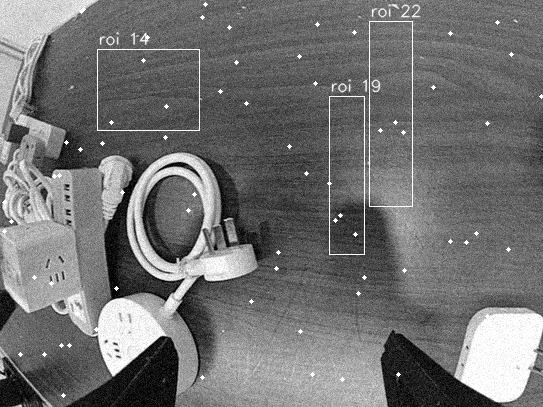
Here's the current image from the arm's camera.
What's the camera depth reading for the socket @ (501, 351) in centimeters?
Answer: approx. 12 cm
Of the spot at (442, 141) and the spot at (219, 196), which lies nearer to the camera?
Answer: the spot at (442, 141)
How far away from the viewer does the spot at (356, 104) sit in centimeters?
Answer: approx. 19 cm
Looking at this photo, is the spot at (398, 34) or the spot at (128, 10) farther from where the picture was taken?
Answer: the spot at (128, 10)
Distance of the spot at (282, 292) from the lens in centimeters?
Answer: approx. 19 cm
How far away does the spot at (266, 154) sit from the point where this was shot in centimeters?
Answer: approx. 21 cm
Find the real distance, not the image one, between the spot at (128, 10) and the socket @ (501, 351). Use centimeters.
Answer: approx. 52 cm
